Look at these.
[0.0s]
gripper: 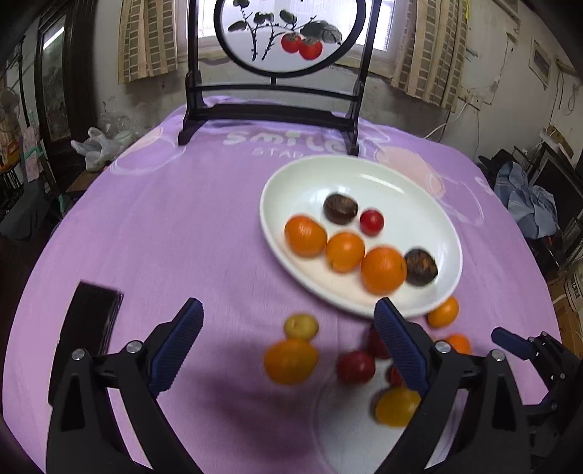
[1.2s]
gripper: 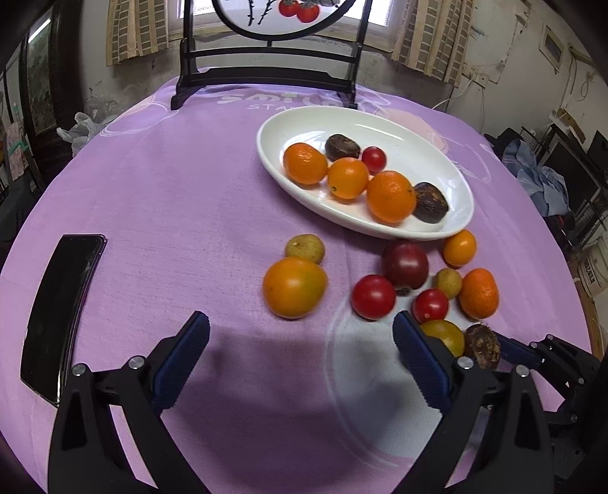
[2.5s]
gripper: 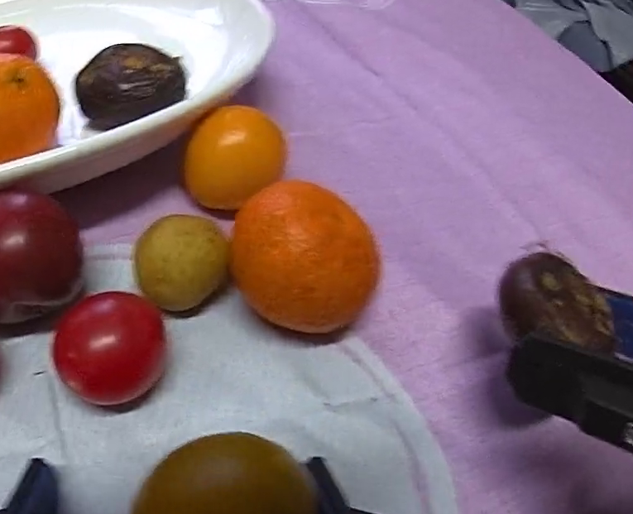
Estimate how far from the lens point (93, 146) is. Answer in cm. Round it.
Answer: It's 13 cm away.
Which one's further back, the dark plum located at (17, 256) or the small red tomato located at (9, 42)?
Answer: the small red tomato
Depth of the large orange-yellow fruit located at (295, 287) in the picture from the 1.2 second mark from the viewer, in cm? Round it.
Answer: Approximately 13 cm.
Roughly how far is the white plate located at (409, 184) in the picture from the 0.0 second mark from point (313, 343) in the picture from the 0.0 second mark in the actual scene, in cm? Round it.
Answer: Looks like 27 cm.
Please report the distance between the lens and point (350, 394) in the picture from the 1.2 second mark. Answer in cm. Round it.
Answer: About 12 cm from the camera.
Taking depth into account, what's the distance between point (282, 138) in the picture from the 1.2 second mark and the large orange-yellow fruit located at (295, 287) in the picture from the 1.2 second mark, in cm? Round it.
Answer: It's about 20 cm.
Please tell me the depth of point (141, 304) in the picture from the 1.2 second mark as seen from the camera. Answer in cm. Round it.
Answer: 14 cm or so.
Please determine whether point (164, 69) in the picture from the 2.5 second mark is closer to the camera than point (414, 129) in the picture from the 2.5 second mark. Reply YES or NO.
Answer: YES
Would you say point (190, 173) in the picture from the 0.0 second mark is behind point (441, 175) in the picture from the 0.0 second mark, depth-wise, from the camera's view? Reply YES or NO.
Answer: NO
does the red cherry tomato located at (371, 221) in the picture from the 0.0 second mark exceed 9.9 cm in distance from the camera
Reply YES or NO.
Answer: YES
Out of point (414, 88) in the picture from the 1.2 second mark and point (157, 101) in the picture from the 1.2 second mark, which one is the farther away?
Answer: Point (414, 88) in the picture from the 1.2 second mark is further away.
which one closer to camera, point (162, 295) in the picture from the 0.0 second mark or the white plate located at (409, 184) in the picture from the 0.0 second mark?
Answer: That would be point (162, 295) in the picture from the 0.0 second mark.
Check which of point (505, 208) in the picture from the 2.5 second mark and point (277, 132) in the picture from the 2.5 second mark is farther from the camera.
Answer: My answer is point (505, 208) in the picture from the 2.5 second mark.
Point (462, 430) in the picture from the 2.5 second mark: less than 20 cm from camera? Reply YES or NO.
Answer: YES
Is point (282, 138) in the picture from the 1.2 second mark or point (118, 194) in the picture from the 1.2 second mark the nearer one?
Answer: The nearer one is point (118, 194) in the picture from the 1.2 second mark.
